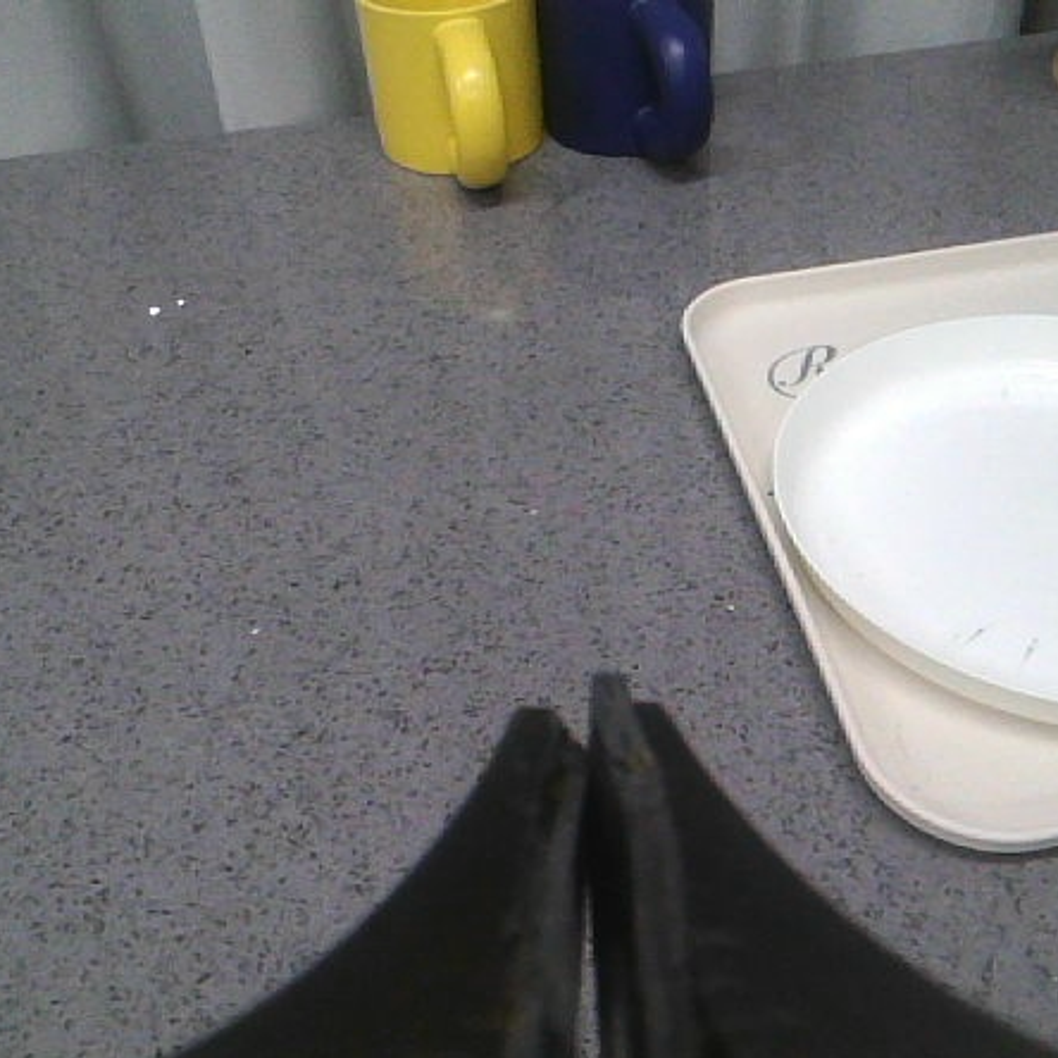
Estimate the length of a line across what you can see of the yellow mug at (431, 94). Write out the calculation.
Physical size ≈ 8.2 cm
Edges: (372, 94), (539, 94)
Size in pixels = 539 - 372 = 167 px
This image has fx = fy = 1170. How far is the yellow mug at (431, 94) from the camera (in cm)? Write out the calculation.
Distance = focal length · physical size / size in pixels = 1170 · 8.2 / 167 = 57.4 cm
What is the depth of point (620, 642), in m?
0.35
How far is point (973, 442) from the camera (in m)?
0.41
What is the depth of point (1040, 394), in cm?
42.6
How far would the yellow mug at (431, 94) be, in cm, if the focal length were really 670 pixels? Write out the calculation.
Distance = focal length · physical size / size in pixels = 670 · 8.2 / 167 = 32.9 cm
